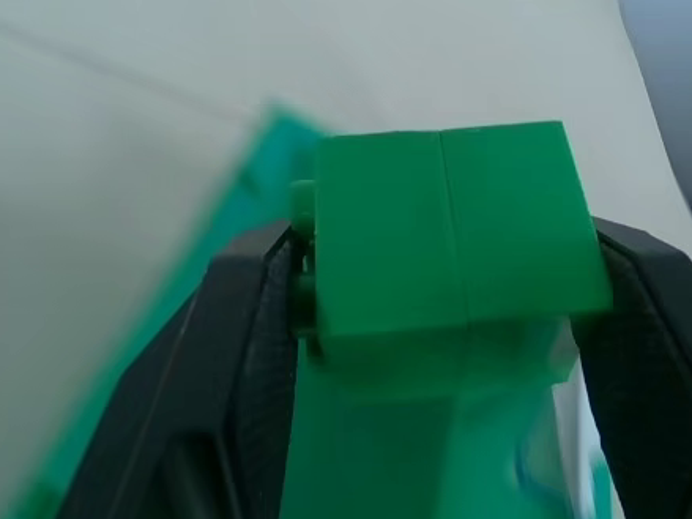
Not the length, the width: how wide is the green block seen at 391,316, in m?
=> About 0.019 m
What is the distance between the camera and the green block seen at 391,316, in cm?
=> About 8.1 cm
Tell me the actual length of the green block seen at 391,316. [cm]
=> About 4.1 cm
